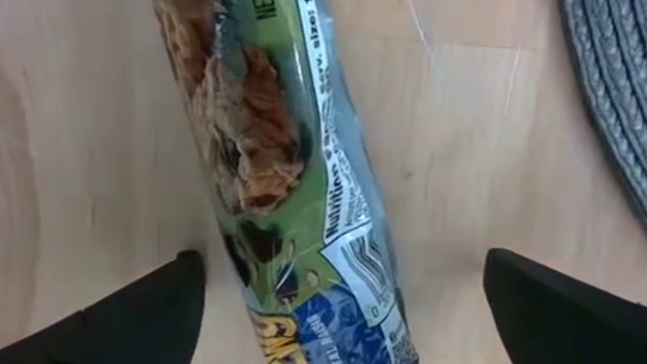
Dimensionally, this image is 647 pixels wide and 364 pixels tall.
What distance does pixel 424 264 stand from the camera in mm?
106

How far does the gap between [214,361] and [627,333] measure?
85mm

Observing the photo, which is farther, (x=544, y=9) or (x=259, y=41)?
(x=544, y=9)

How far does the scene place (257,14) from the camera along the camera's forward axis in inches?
2.73

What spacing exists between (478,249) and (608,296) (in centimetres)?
3.1

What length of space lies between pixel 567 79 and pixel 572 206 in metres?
0.029

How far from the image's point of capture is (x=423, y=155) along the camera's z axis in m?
0.101

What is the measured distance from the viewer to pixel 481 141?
101 millimetres

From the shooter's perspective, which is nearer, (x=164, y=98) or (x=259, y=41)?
(x=259, y=41)

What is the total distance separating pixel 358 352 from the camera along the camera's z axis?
0.294 feet

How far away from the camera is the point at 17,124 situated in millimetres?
93

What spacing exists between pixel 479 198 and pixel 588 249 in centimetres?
3.0

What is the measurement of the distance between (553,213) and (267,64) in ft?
0.245

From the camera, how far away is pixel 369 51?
9.5 cm

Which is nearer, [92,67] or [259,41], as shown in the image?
[259,41]

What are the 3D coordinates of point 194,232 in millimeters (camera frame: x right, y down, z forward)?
(-29, 11, 101)

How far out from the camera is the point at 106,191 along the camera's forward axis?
0.097 metres

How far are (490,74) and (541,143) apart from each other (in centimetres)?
1.9

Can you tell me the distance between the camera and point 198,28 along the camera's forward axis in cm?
7.1

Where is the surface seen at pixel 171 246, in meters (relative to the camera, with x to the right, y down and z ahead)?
(-0.034, 0.014, 0.102)

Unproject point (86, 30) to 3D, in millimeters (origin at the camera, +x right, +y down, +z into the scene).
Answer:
(-47, -30, 90)
